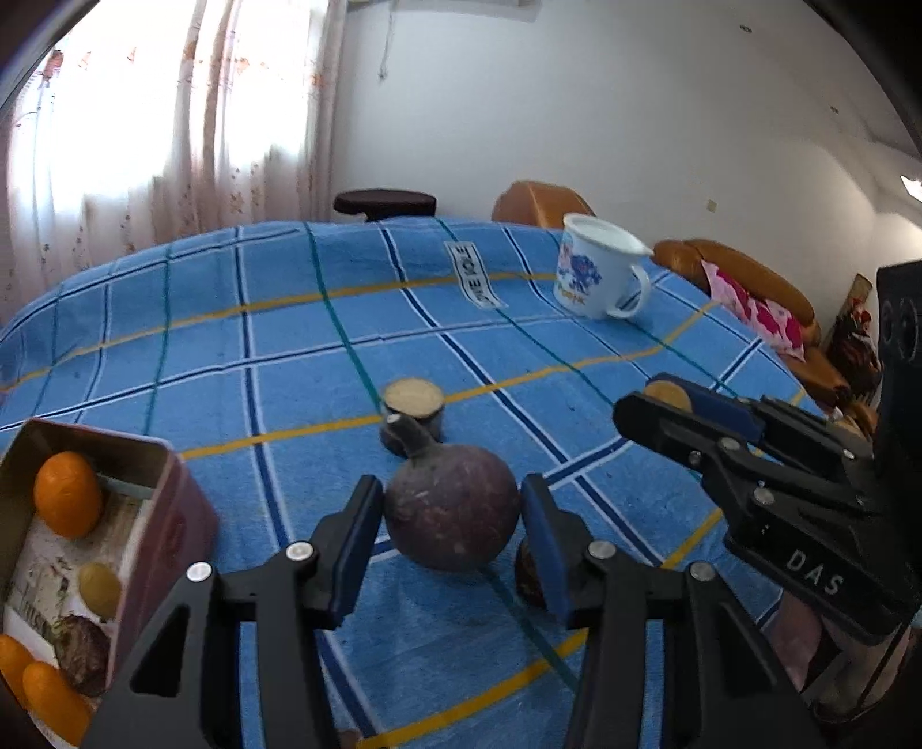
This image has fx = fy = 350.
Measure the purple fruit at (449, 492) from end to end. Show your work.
Physical size ≈ 4.5 cm
Endpoints: (385, 491), (519, 495)
Size in the image = √((519 − 385)² + (495 − 491)²) = 134 px
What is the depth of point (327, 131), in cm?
165.4
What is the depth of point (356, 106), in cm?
170.9
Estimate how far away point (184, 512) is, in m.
0.11
